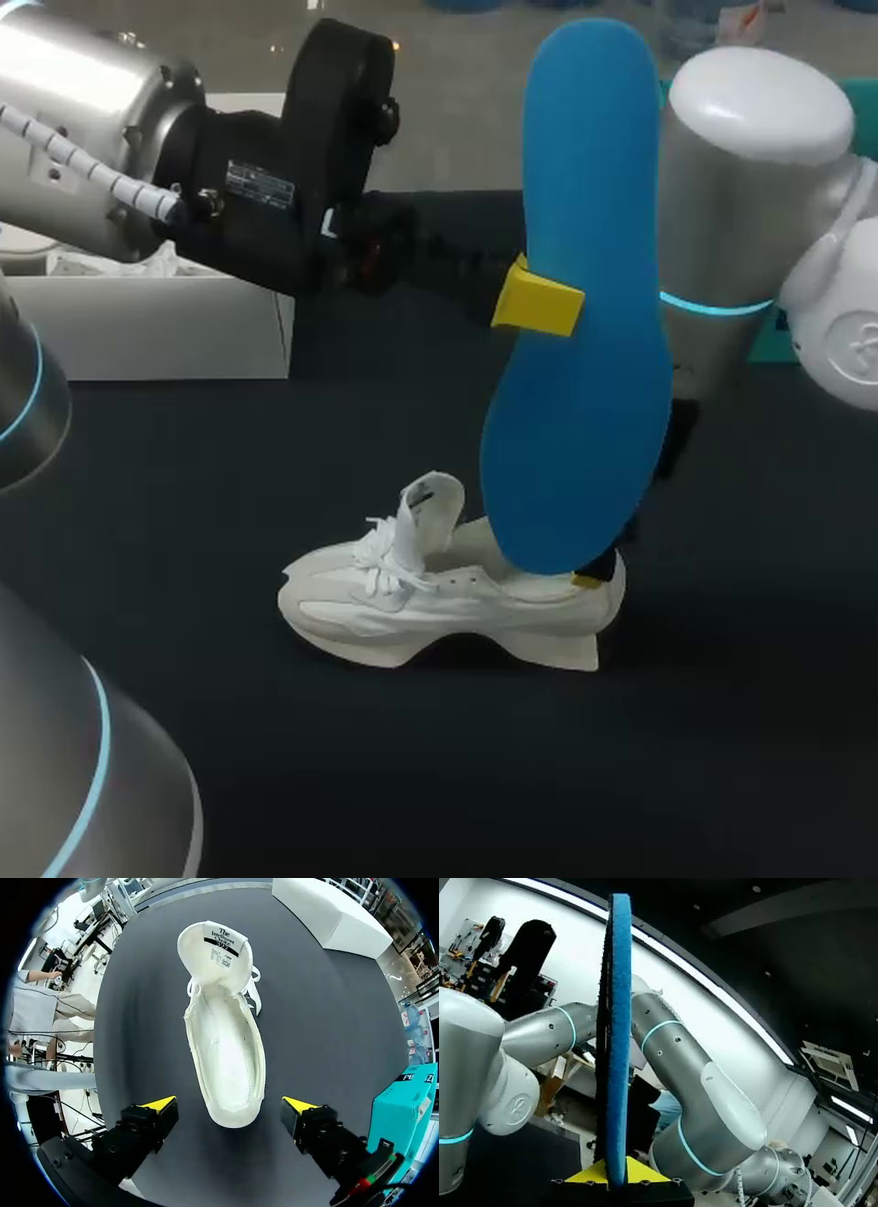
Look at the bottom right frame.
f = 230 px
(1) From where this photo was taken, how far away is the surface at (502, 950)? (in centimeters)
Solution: 243.8 centimeters.
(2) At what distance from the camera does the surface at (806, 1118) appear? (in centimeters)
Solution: 448.3 centimeters.
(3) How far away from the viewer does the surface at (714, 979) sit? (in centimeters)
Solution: 324.6 centimeters.
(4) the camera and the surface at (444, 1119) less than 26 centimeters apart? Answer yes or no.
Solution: Yes.
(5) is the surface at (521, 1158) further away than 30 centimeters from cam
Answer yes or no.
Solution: Yes.
